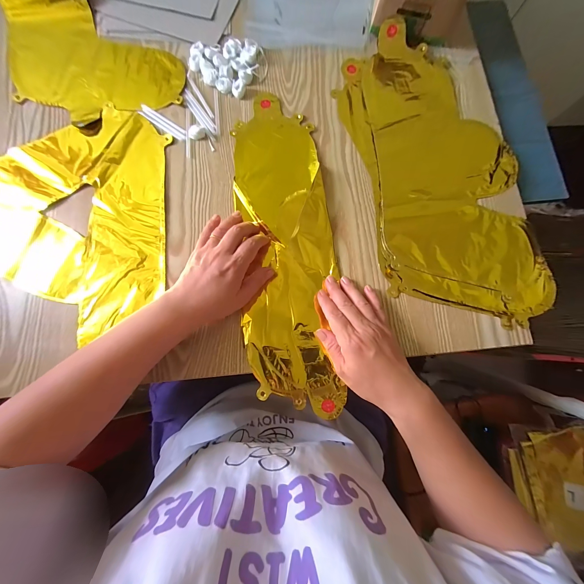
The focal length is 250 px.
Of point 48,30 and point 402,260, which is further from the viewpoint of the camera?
point 48,30

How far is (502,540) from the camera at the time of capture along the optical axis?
9.28 inches

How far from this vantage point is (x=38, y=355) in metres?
0.312

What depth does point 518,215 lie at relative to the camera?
0.364m

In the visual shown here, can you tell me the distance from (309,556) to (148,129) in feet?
1.719

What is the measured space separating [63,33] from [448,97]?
0.628 metres

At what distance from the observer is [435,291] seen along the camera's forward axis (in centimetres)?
33.5

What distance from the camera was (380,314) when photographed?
1.008ft

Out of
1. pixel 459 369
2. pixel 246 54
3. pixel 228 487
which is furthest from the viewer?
pixel 459 369

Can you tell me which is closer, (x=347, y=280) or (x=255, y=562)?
(x=255, y=562)

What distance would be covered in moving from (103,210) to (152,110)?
17.7 centimetres

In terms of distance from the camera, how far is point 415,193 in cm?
36.6

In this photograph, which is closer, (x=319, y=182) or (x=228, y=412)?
(x=319, y=182)

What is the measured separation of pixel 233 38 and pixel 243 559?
2.098 feet

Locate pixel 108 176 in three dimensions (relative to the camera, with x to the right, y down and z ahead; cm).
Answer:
(-26.4, -16.6, 35.8)

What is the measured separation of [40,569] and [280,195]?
0.409 metres

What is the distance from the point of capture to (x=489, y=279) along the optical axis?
34.5cm

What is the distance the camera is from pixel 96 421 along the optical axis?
24.2 centimetres

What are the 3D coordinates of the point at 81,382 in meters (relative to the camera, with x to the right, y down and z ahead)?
(-0.184, 0.079, 0.219)

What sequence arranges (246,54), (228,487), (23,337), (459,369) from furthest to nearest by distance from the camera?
(459,369) → (246,54) → (23,337) → (228,487)

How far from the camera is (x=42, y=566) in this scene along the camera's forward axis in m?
0.170

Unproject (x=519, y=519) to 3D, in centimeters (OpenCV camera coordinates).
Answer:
(21.9, 21.9, 24.0)

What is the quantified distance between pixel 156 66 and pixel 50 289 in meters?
0.376
